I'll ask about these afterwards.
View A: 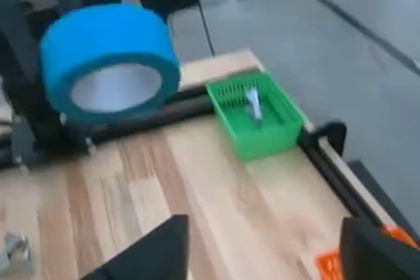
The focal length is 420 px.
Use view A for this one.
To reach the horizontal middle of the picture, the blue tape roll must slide right.
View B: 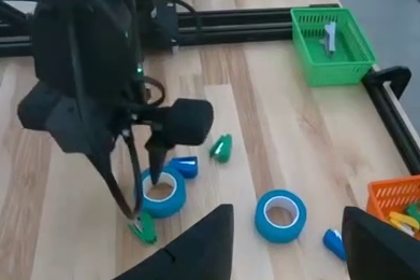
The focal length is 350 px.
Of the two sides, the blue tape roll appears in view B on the right.
